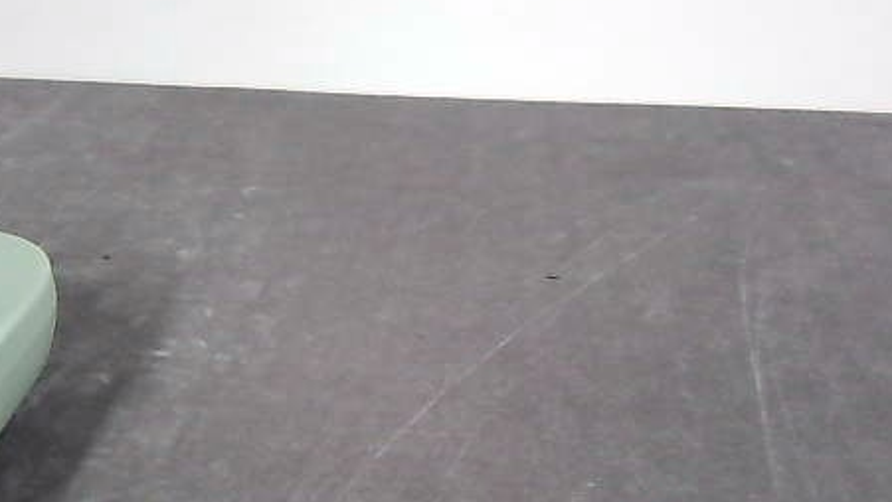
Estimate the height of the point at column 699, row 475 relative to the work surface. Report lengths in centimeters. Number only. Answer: 0.0
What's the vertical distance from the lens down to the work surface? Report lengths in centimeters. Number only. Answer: 21.1
